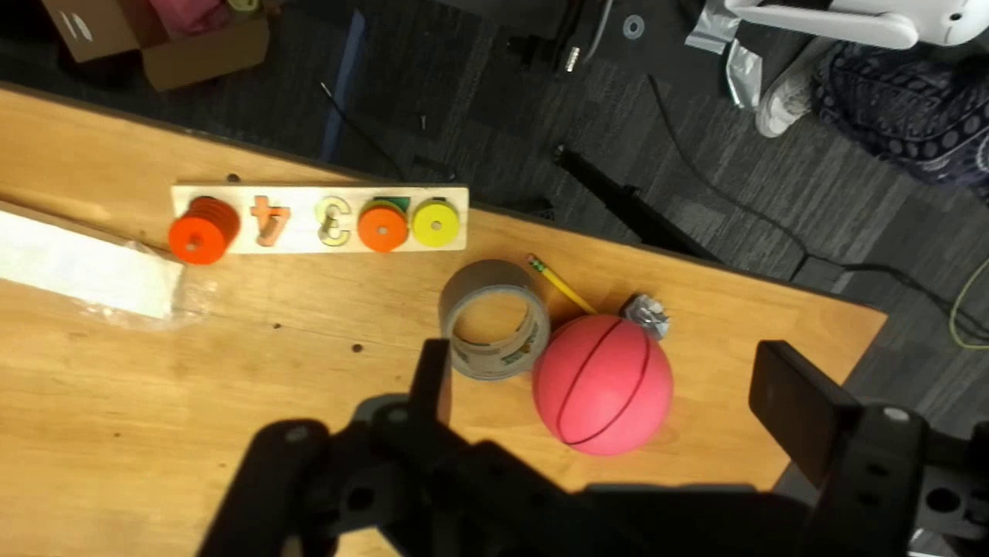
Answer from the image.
The ball at [603, 376] has a width of 111mm.
From the lens, the yellow pencil at [534, 260] is about 491mm away.
Relative to the camera, the grey duct tape roll at [489, 362] sits at a depth of 499mm.
